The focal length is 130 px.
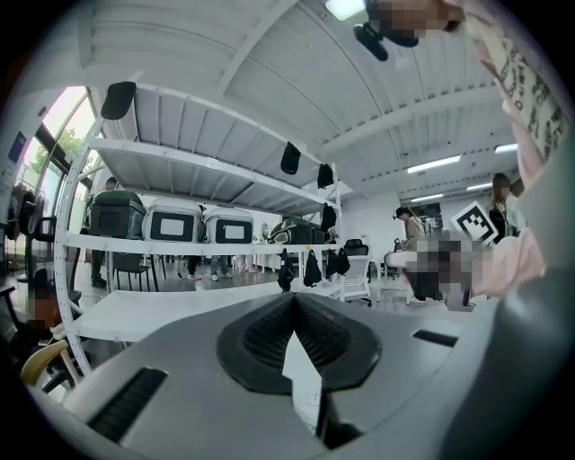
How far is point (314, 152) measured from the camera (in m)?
2.14

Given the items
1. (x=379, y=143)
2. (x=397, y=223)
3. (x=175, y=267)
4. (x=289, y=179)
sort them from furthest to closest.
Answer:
(x=397, y=223) → (x=175, y=267) → (x=379, y=143) → (x=289, y=179)

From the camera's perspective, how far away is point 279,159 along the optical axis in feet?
4.08

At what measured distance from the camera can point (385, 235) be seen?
392.4 cm

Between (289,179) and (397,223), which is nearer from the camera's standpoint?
(289,179)

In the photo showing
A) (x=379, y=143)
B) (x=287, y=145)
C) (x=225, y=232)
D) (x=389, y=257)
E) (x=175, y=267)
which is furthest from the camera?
(x=175, y=267)

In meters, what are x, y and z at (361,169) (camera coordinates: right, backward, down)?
(1.827, -3.060, -1.506)

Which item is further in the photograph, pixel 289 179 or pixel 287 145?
pixel 289 179

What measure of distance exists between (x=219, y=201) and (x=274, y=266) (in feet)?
10.21

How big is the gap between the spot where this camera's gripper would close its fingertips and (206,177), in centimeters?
91.0

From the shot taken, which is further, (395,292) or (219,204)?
(395,292)

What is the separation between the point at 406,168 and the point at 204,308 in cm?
460.0

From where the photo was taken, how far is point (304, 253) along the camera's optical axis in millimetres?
1824

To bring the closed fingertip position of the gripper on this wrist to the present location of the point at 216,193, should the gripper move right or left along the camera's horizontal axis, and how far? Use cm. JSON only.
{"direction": "left", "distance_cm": 60.1}

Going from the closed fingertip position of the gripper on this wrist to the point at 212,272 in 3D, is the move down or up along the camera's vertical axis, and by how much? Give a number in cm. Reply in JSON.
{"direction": "down", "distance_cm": 98.4}

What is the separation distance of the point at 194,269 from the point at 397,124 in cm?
468.9

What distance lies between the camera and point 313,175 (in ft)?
5.12

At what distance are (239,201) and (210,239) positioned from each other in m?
0.59

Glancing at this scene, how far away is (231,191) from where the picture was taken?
3.298 ft

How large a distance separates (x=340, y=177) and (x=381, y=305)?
9.206ft

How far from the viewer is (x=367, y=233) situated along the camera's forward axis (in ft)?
14.19

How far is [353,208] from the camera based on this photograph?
470.7 cm

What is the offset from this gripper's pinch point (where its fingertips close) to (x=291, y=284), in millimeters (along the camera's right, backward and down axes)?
(11, -1291, 552)

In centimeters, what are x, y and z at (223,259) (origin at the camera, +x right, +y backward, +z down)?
(-165.1, -313.0, 76.7)

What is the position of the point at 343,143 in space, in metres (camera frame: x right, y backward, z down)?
(0.931, -2.031, -1.474)

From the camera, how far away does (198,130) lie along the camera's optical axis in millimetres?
773

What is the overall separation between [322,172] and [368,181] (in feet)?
10.39
